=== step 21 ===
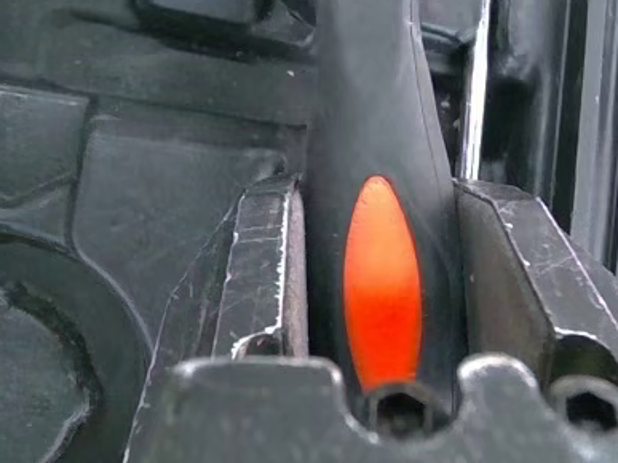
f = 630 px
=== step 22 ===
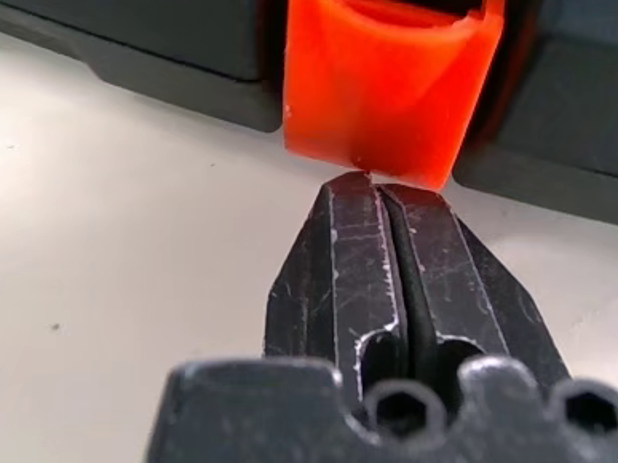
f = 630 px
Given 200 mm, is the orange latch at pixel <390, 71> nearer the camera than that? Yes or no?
yes
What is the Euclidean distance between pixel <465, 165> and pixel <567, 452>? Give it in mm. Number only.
60
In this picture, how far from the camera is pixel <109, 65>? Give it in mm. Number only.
110
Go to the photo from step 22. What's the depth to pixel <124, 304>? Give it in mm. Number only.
112
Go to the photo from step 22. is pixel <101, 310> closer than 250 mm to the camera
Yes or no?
yes
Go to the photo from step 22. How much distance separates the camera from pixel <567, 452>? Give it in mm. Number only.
44
